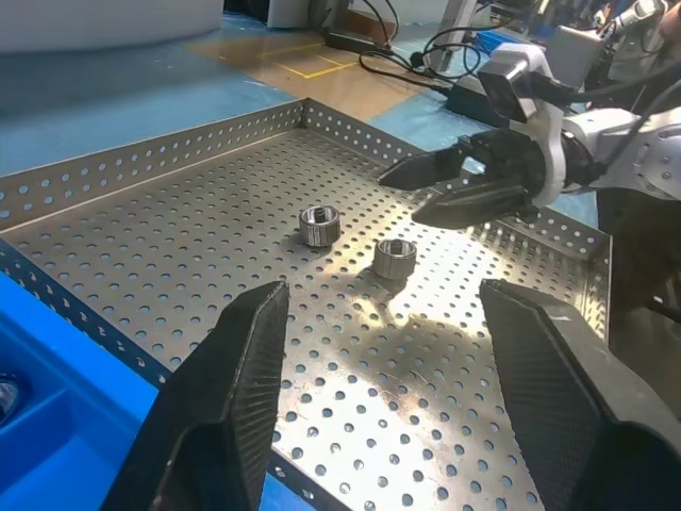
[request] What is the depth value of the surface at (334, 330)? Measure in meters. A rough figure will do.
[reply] It's roughly 0.28 m from the lens.
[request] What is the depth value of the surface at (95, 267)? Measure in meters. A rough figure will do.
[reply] It's roughly 0.27 m from the lens.
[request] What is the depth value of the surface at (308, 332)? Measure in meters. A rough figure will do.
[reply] It's roughly 0.28 m from the lens.
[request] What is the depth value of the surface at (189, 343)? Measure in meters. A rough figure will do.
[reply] It's roughly 0.25 m from the lens.
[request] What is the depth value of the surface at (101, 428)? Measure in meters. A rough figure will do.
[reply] It's roughly 0.17 m from the lens.
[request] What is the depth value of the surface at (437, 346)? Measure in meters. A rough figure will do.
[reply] It's roughly 0.29 m from the lens.
